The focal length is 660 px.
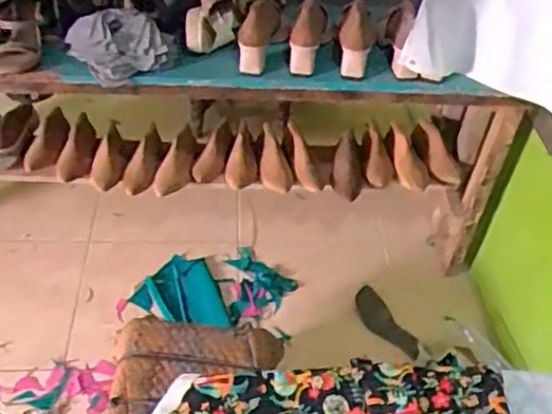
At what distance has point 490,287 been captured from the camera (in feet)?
5.734

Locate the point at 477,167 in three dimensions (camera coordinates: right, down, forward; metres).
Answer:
(0.461, -0.091, 1.524)

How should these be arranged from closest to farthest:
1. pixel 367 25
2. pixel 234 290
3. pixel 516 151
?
pixel 367 25, pixel 516 151, pixel 234 290

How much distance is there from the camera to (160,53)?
1268mm

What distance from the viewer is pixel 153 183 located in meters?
1.580

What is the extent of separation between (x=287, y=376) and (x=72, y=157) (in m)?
1.110

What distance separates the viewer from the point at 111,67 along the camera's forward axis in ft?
4.035

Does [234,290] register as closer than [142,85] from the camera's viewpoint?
No

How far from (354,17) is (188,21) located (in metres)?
0.333

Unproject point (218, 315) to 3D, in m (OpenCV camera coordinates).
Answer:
(-0.143, 0.268, 1.634)

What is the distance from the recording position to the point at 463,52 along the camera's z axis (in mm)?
1305

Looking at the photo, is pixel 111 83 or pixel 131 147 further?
pixel 131 147

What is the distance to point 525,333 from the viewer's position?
5.796 feet

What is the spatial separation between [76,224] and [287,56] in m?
0.771

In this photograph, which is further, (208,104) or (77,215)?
(208,104)

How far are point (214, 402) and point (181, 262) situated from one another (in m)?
1.037

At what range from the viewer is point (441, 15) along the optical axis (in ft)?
4.096

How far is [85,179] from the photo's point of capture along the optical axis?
62.43 inches

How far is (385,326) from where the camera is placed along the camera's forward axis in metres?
1.556

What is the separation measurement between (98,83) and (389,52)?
56.8 cm

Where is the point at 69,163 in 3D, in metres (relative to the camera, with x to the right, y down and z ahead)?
(-0.506, -0.107, 1.620)

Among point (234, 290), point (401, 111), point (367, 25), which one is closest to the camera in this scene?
point (367, 25)

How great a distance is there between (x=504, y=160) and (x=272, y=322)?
0.654 meters
